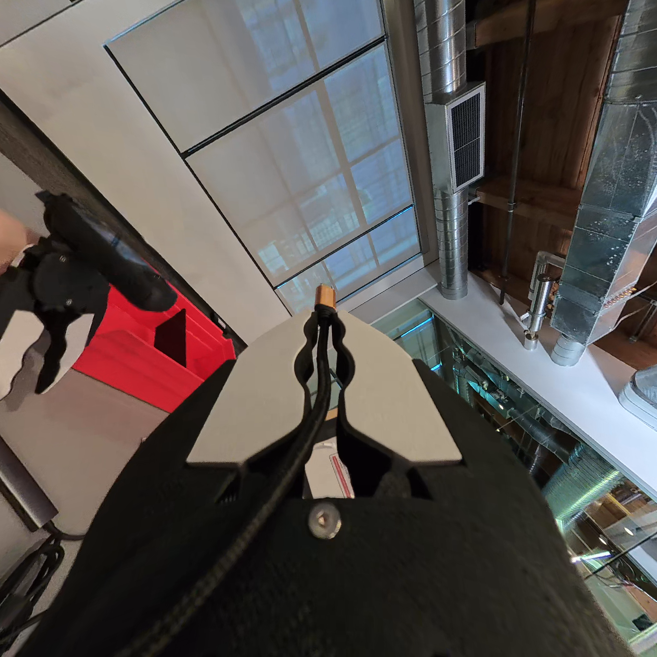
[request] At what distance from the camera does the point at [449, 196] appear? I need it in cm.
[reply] Around 263.3 cm.
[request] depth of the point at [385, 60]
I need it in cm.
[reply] Around 247.7 cm.
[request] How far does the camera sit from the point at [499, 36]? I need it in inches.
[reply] Around 75.5 in.
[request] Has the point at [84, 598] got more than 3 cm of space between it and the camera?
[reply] Yep.
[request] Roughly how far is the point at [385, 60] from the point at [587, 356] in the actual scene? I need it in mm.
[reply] Around 3283 mm.
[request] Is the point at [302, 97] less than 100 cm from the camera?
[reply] Nope.
